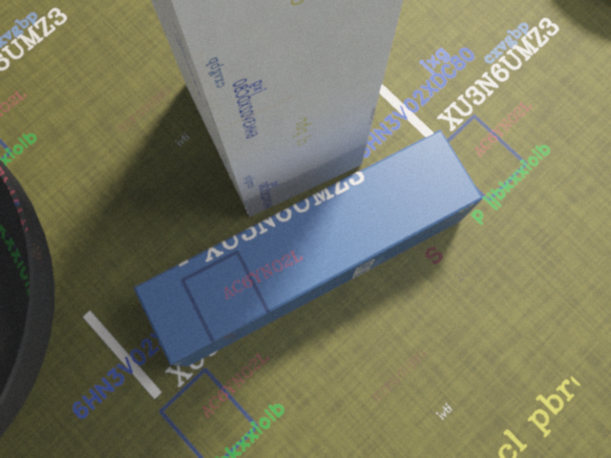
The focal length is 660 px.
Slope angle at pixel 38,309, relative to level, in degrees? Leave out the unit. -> 89
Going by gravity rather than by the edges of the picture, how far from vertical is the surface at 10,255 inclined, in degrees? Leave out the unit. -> 52
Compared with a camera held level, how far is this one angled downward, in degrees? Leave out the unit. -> 77
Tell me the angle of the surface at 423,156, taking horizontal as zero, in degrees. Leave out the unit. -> 0
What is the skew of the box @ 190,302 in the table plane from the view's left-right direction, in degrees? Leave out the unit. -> 28
